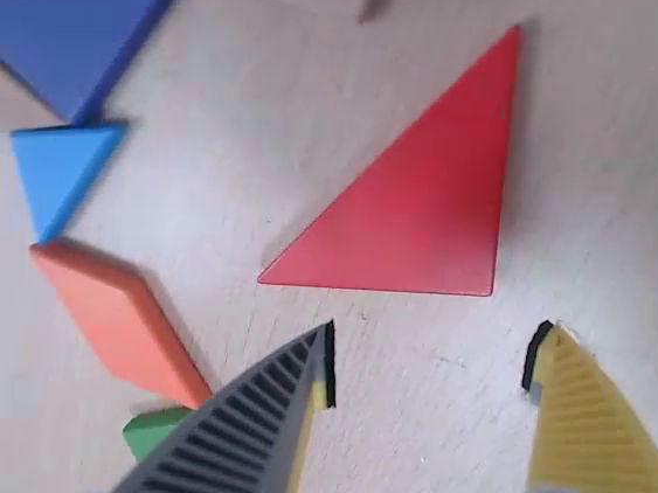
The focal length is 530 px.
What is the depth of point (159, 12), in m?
0.140
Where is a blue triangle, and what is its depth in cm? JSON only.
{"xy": [61, 160], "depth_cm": 15.8}
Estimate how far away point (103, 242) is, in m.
0.172
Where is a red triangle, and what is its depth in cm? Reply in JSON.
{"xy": [414, 227], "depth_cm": 14.6}
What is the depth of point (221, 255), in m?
0.167
